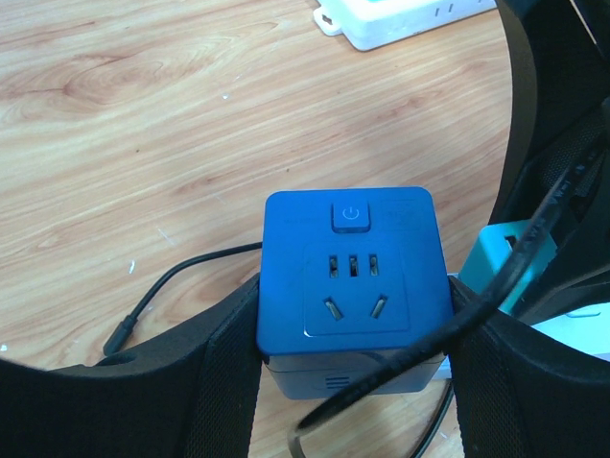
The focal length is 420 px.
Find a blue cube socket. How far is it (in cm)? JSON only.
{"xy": [353, 280], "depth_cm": 12.7}
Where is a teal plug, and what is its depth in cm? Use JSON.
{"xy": [497, 239], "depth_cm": 15.4}
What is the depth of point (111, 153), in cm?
24.7
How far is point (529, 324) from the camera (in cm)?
16.1
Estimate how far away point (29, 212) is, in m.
0.23
